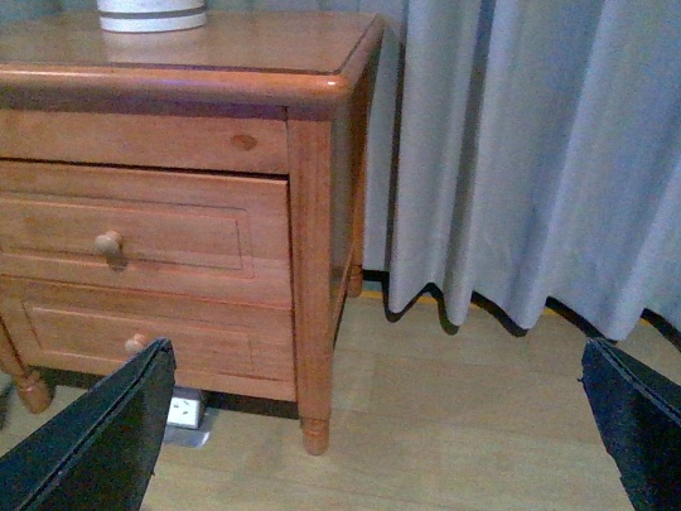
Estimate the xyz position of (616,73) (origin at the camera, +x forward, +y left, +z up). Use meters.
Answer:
(0.658, -0.365, 0.241)

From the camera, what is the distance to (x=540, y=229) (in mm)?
800

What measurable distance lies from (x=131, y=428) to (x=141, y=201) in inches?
17.32

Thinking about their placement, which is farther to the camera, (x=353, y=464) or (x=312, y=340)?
(x=353, y=464)

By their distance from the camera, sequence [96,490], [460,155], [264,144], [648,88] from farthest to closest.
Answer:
1. [460,155]
2. [648,88]
3. [264,144]
4. [96,490]

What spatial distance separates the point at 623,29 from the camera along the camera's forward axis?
62.5 cm

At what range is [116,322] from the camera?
1.910 feet

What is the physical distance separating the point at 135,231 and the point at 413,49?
0.45 meters

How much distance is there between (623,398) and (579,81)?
0.69 meters

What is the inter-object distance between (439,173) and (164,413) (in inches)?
29.95

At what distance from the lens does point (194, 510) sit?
24.31 inches

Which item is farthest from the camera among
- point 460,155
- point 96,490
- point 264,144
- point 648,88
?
point 460,155

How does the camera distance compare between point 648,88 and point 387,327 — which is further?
point 387,327

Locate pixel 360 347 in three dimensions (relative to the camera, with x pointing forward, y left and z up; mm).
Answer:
(865, -33, -157)

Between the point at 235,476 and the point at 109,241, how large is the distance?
352 mm

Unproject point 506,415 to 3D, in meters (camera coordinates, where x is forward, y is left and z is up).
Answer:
(0.749, -0.245, -0.237)

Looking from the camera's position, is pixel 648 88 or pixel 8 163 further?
pixel 648 88

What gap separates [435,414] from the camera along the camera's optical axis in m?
0.75

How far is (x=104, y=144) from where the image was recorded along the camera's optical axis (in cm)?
45.3

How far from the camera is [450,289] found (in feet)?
2.91

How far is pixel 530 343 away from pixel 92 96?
0.76 metres

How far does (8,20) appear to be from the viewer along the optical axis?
0.76m

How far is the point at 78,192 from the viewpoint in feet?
1.60
